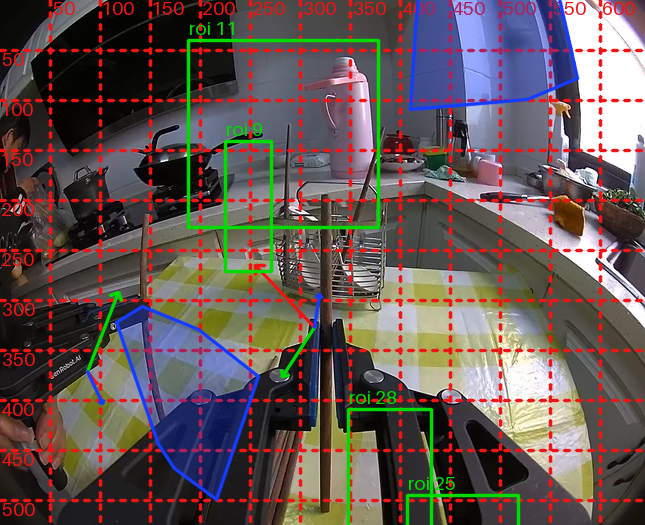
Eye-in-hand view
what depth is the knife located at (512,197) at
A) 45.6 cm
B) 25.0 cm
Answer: A) 45.6 cm
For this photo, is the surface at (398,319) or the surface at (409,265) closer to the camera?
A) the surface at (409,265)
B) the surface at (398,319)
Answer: B) the surface at (398,319)
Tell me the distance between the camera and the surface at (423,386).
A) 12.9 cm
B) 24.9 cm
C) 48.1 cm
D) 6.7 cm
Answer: B) 24.9 cm
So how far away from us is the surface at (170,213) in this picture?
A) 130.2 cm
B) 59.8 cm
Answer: B) 59.8 cm
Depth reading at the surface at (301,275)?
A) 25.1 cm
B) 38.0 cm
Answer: B) 38.0 cm
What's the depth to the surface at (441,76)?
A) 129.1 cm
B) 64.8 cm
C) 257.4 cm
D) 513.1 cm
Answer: B) 64.8 cm
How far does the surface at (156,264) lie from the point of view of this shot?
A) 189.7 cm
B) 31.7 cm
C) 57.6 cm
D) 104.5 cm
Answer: C) 57.6 cm
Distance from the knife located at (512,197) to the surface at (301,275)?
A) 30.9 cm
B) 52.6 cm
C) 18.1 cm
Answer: B) 52.6 cm
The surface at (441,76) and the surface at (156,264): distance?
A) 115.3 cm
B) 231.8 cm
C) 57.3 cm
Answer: A) 115.3 cm
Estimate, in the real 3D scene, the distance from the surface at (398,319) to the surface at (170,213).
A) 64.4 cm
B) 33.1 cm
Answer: A) 64.4 cm
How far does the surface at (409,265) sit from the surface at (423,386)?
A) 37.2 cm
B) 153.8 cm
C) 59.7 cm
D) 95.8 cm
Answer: C) 59.7 cm
